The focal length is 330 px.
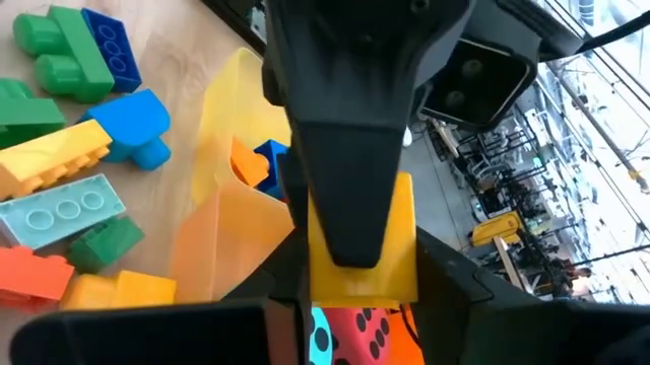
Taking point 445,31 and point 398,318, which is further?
point 398,318

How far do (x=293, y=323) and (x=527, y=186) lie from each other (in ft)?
16.913

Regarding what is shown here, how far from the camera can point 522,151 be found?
4.561 m

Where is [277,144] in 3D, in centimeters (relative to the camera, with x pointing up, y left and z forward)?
(4.8, 6.0, 40.2)

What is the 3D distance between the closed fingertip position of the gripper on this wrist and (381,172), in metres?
0.038

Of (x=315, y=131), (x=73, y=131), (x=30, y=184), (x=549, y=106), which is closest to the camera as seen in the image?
(x=315, y=131)

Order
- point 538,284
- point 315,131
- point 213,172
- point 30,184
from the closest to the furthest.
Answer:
point 315,131
point 30,184
point 213,172
point 538,284

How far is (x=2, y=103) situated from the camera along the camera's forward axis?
0.187m

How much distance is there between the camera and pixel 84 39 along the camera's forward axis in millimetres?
244

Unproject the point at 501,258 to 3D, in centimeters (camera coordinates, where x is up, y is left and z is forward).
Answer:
(-57.6, -135.0, 253.4)

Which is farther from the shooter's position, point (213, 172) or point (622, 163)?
point (622, 163)

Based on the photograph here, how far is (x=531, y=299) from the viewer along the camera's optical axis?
0.204 ft

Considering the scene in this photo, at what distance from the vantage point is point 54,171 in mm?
199

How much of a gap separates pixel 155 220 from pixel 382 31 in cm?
24.8

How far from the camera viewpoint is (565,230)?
410.5 cm

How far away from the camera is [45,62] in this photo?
22.5 cm

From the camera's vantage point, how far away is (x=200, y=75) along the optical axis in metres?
0.387

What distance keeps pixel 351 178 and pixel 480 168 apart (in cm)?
521.2

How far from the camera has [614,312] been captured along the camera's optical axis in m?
0.036

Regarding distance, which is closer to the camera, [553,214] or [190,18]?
[190,18]

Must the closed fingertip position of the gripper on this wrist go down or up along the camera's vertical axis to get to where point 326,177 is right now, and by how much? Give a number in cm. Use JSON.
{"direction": "up", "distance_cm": 2.0}

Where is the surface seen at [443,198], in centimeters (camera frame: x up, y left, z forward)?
(-19.5, -157.5, 445.0)

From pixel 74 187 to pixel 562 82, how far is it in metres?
5.574

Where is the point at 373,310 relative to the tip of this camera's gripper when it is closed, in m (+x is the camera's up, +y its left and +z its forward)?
(-0.110, -0.036, 0.222)

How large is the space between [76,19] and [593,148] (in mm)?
5208

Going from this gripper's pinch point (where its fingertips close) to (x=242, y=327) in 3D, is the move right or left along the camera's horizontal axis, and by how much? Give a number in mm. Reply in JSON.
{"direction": "left", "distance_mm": 21}

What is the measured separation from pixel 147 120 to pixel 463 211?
483.6cm
